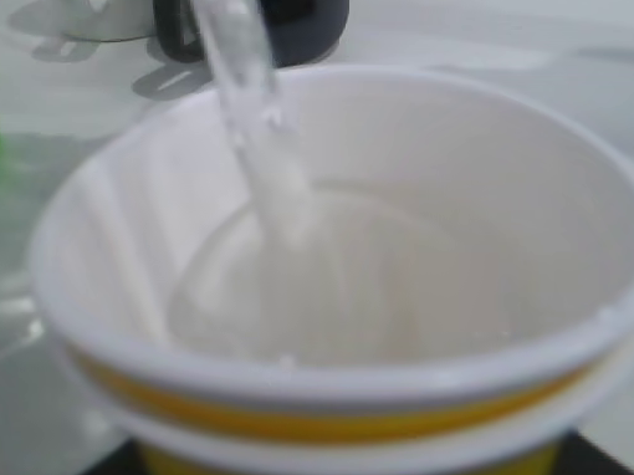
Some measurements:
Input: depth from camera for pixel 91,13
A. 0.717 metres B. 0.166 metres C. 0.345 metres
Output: C
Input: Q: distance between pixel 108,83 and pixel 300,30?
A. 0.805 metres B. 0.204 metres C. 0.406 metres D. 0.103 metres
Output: D
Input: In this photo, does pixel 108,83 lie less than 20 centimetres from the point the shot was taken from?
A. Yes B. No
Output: B
